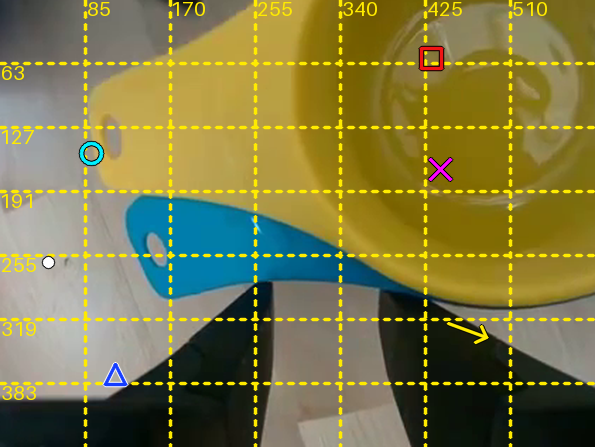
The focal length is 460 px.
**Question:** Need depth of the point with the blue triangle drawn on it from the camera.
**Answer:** around 7.3 inches

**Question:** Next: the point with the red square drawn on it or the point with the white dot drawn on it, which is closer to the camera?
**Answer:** the point with the red square drawn on it

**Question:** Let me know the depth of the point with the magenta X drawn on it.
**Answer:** around 4.4 inches

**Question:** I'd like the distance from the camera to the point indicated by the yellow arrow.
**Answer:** around 3.0 inches

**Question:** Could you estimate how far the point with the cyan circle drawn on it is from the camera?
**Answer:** around 6.8 inches

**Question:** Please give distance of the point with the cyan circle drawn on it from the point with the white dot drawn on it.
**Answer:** around 2.0 inches

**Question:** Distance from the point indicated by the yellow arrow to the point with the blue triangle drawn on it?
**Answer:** around 6.2 inches

